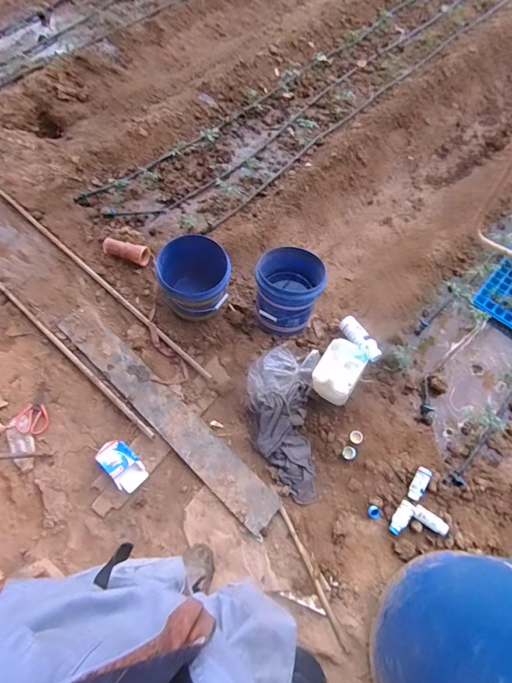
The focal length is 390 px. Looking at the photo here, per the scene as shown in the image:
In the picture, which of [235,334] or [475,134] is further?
[475,134]

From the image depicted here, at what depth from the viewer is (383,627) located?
3.564ft

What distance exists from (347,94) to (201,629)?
8.790ft

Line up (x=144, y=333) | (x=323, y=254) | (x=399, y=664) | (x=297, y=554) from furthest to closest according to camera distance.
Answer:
(x=323, y=254)
(x=144, y=333)
(x=297, y=554)
(x=399, y=664)

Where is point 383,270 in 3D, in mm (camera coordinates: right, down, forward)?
(588, -327, 1811)

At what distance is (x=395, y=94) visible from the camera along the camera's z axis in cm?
227.1

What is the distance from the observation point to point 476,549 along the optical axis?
4.169 feet

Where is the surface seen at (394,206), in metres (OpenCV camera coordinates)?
(0.739, -0.720, 2.092)

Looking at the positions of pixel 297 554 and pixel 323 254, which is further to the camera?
pixel 323 254

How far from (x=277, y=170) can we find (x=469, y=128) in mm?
1252

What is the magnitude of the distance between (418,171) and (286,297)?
132.8 centimetres

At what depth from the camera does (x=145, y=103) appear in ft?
7.61

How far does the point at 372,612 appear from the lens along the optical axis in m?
1.20

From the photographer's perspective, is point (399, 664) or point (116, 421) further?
point (116, 421)

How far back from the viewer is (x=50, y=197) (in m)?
1.80

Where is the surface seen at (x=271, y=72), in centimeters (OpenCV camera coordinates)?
(9.0, -156.1, 227.9)

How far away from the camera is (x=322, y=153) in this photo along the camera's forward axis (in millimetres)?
2033

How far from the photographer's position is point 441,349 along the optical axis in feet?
5.33

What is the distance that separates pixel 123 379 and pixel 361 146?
66.15 inches

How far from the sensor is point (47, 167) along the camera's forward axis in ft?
6.15

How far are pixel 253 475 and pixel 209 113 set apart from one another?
188.1cm

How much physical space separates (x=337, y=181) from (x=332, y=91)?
0.72 m

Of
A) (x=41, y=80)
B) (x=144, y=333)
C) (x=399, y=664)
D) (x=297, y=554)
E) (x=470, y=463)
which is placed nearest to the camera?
(x=399, y=664)
